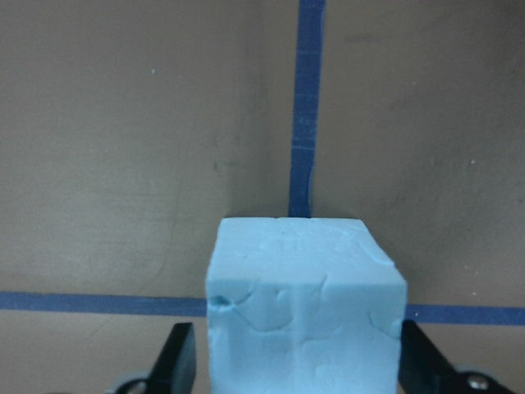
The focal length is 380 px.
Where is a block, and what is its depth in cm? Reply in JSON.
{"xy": [307, 295], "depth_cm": 11.2}
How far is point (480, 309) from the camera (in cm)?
17.8
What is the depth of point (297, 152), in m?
0.159
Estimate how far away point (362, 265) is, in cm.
12.1
